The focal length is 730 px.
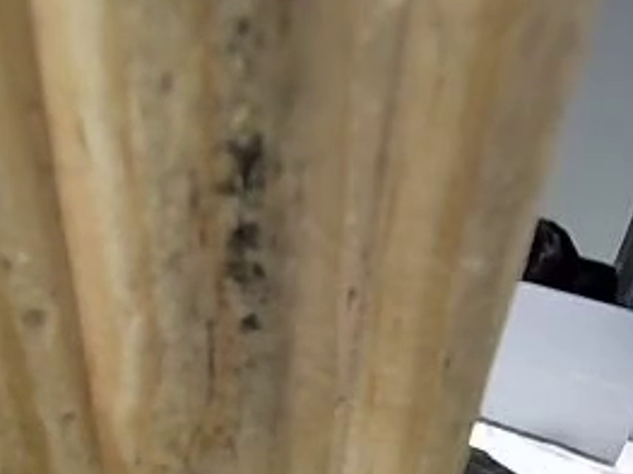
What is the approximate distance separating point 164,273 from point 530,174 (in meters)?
0.027

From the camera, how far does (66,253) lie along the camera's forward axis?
0.052 metres

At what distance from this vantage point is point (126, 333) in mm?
53

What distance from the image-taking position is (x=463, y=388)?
0.195 ft

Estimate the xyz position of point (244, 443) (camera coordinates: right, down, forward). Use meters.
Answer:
(-0.006, 0.016, 0.056)

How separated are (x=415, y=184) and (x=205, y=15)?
0.059 ft

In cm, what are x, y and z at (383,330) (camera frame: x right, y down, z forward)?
(0.5, 0.7, 5.6)

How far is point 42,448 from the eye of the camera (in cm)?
5.6

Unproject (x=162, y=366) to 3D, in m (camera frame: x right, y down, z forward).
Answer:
(-0.012, 0.010, 0.053)

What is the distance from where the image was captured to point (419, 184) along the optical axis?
53 millimetres

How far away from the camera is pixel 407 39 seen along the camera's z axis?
0.162 ft

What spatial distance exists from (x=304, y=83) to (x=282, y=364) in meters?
0.020

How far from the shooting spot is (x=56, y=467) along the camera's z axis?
0.057 meters

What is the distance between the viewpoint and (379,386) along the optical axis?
0.187 ft

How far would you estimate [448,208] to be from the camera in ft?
0.178

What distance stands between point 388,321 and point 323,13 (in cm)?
2.2
